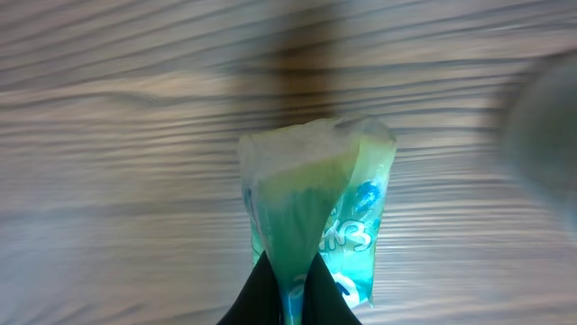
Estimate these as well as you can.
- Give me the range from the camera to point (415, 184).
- It's 0.157 meters away.
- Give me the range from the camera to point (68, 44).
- It's 0.137 meters away.
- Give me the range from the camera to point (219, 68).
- It's 0.137 meters away.
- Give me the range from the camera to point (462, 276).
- It's 0.185 meters away.
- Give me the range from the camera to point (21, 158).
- It's 0.168 meters away.
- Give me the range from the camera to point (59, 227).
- It's 0.191 meters away.
